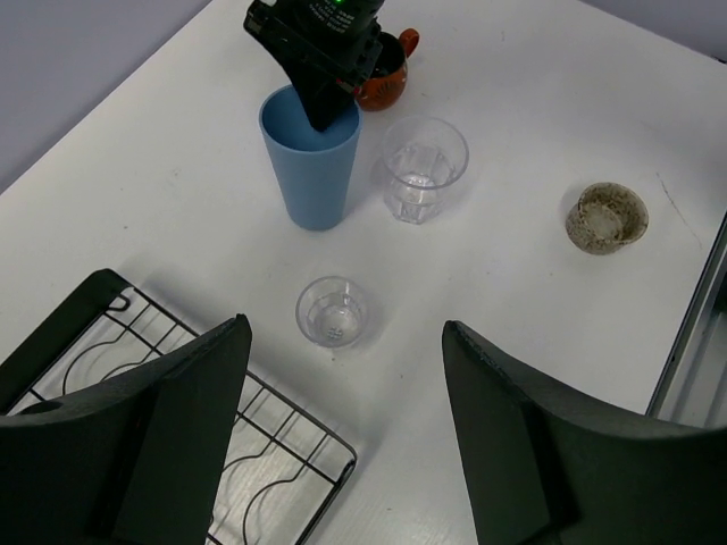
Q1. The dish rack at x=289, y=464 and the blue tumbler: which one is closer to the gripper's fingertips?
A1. The blue tumbler.

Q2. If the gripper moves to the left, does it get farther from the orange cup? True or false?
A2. True.

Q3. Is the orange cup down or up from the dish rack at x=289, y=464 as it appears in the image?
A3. Up.

